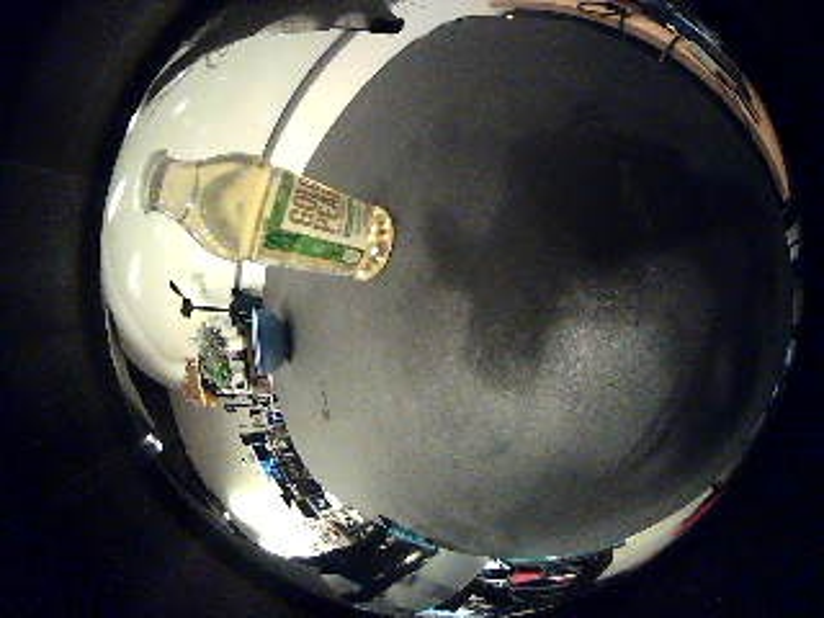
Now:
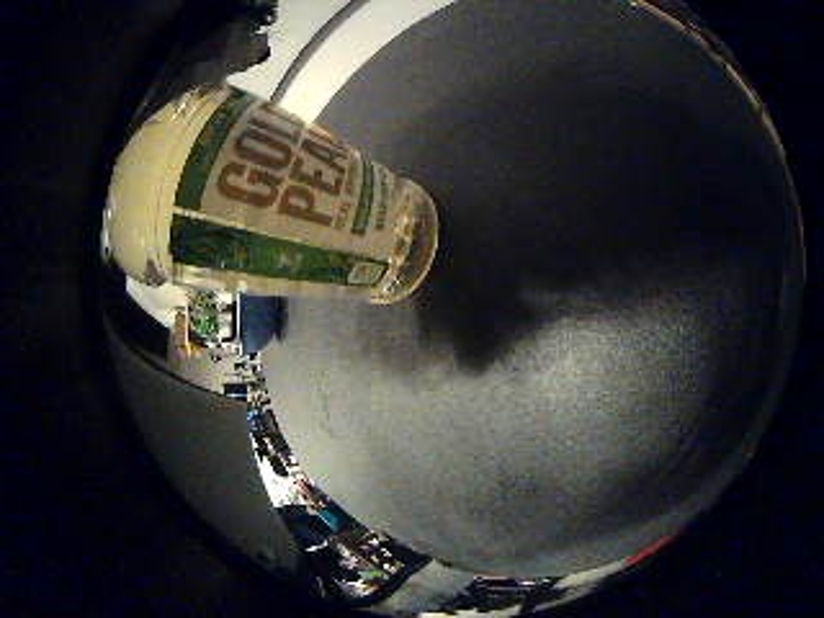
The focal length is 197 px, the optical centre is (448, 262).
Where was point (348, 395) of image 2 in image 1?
[335, 374]
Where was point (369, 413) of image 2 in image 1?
[345, 380]
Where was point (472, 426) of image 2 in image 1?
[383, 363]
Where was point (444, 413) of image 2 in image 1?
[373, 360]
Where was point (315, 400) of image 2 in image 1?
[318, 394]
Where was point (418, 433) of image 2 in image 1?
[366, 380]
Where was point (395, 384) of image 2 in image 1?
[353, 353]
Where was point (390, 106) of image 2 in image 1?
[340, 185]
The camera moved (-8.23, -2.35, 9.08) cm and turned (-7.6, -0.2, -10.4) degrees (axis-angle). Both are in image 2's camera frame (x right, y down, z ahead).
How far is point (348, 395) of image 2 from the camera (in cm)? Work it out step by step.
Match in image 1: (335, 374)
Lens distortion: too large to triangulate
Depth by eye ≈ 13.1 cm
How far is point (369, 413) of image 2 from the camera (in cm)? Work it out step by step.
Match in image 1: (345, 380)
Lens distortion: too large to triangulate
Depth by eye ≈ 11.6 cm
